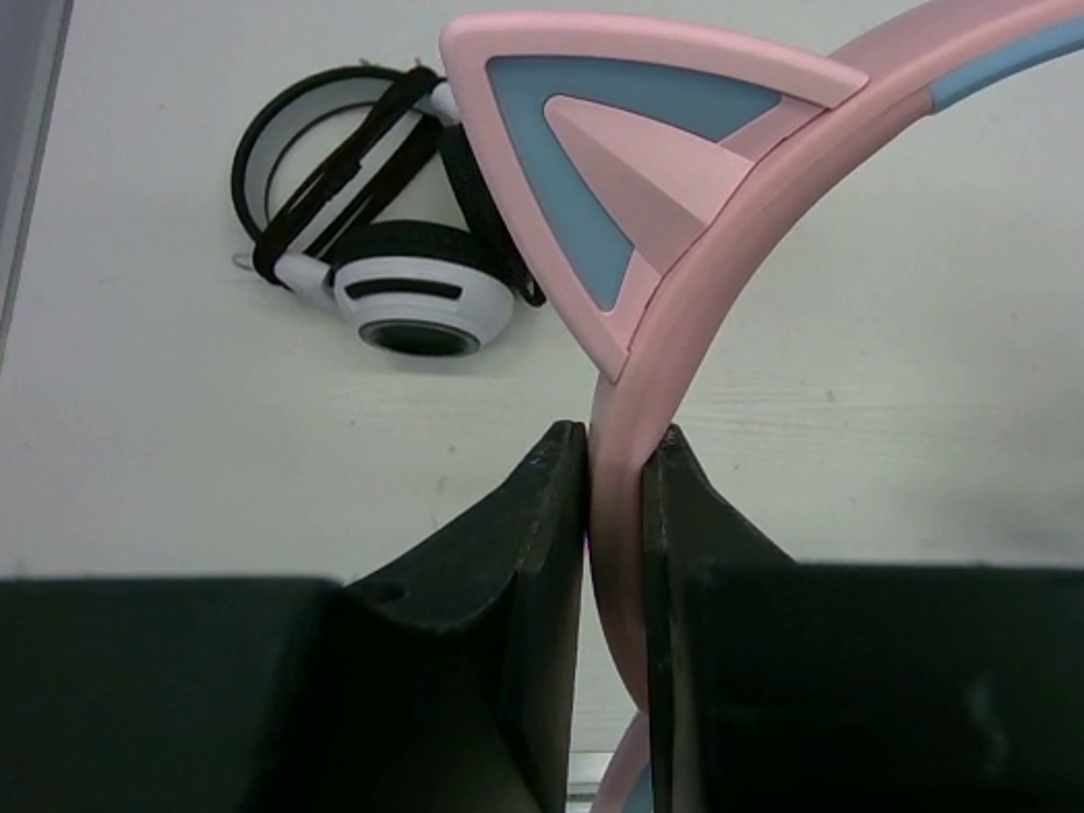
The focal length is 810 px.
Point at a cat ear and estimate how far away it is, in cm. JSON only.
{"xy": [615, 127], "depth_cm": 10.7}
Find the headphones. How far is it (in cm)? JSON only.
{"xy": [423, 288], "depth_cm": 41.5}
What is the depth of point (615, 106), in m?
0.11
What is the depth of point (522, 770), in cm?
7.6
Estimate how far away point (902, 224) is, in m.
0.56
